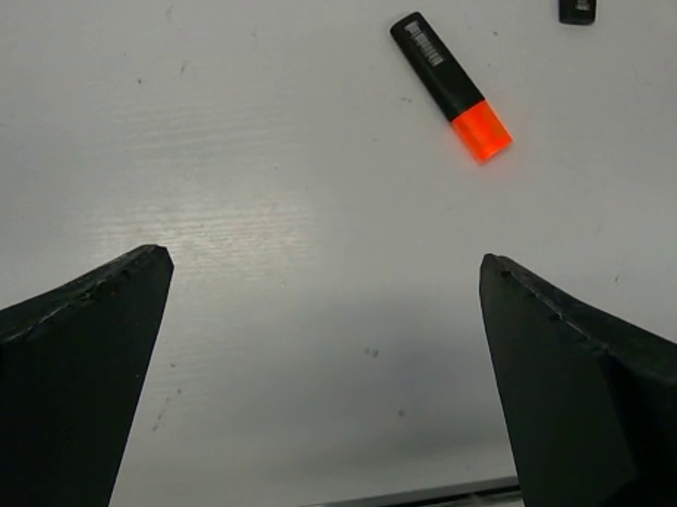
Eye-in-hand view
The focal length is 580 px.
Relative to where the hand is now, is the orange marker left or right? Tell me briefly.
From what I can see, right.

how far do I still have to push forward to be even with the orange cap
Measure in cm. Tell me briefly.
Still 17.9 centimetres.

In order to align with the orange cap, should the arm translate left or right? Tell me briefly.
Easy: right.

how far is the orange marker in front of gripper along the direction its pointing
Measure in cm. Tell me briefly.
19.6 centimetres along the approach axis.

